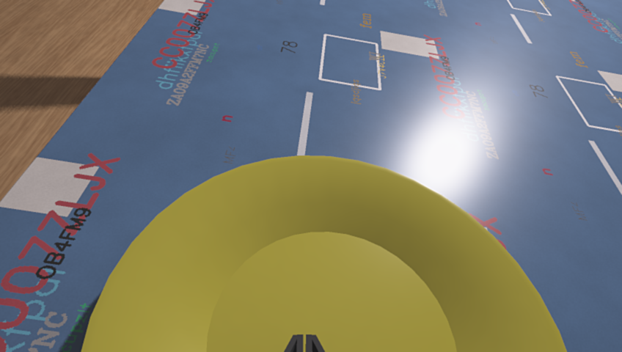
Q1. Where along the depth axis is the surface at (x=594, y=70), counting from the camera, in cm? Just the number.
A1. 34.3

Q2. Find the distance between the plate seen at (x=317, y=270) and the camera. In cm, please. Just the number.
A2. 16.5

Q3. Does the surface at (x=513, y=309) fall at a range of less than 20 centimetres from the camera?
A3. yep

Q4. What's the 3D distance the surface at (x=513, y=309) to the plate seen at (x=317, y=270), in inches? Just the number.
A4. 3.2

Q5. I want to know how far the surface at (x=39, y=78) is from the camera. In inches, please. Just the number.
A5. 57.9

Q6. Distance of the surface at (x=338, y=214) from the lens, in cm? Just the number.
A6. 18.2

